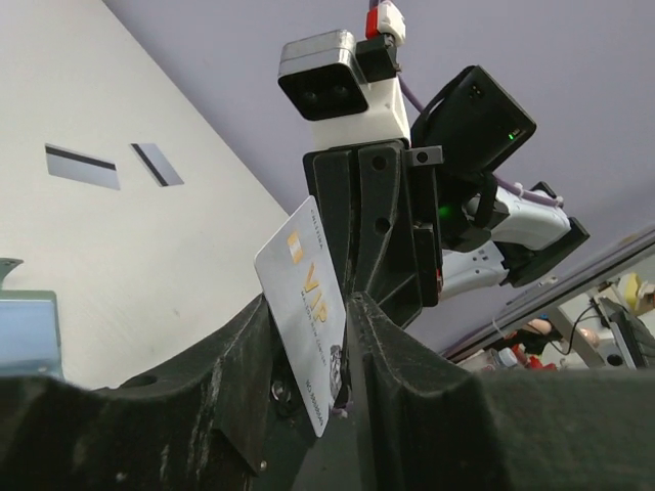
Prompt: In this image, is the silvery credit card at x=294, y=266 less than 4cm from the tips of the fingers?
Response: yes

